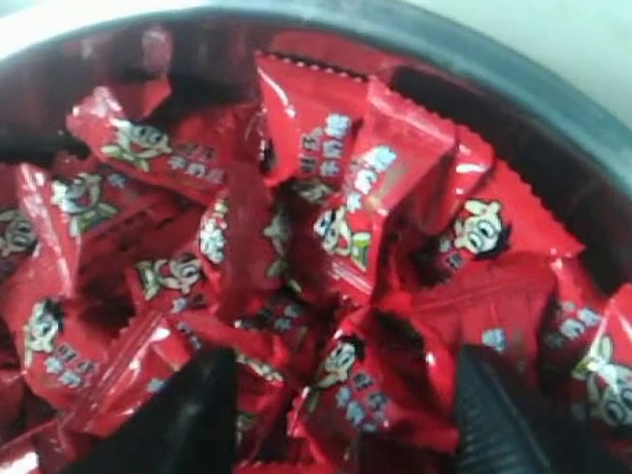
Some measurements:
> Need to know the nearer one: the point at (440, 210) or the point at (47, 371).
the point at (440, 210)
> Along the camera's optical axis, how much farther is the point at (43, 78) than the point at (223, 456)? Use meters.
It's 0.03 m deeper.
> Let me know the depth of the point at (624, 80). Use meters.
0.14 m, roughly.
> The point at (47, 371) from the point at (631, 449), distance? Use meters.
My estimate is 0.12 m.
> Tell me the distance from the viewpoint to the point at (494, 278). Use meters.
It's about 0.13 m away.
